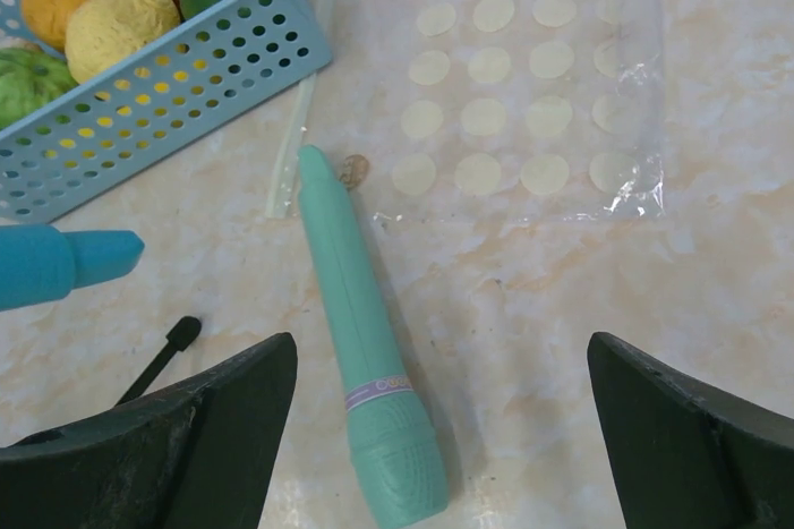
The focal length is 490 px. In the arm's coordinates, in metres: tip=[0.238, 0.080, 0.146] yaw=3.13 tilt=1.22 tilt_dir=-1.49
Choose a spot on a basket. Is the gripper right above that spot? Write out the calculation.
Basket: pixel (248, 48)
Where the gripper would land: (502, 391)
Error right in the image ≈ -0.152 m
Error up in the image ≈ 0.215 m
Image right, in the arm's axes = (cos(yaw), sin(yaw)) = (cos(3.13), sin(3.13)) = (-1.000, 0.012)
Image up, in the arm's axes = (-sin(yaw), cos(yaw)) = (-0.012, -1.000)
Move = error right × image right + error up × image up = -0.152 × (-1.000, 0.012) + 0.215 × (-0.012, -1.000) = (0.149, -0.217) m
Target = tip + move = (0.238, 0.080) + (0.149, -0.217) = (0.387, -0.137) m
Distance to move = √(0.149² + (-0.217)²) = 0.263 m
Lined up (within 0.02 m)? 0.263 ≥ 0.02, so no
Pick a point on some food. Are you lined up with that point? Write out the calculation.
Food: pixel (22, 78)
Where the gripper would land: (502, 391)
Error right in the image ≈ -0.318 m
Error up in the image ≈ 0.210 m
Image right, in the arm's axes = (cos(yaw), sin(yaw)) = (cos(3.13), sin(3.13)) = (-1.000, 0.012)
Image up, in the arm's axes = (-sin(yaw), cos(yaw)) = (-0.012, -1.000)
Move = error right × image right + error up × image up = -0.318 × (-1.000, 0.012) + 0.210 × (-0.012, -1.000) = (0.315, -0.214) m
Target = tip + move = (0.238, 0.080) + (0.315, -0.214) = (0.553, -0.134) m
Distance to move = √(0.315² + (-0.214)²) = 0.381 m
Lined up (within 0.02 m)? 0.381 ≥ 0.02, so no
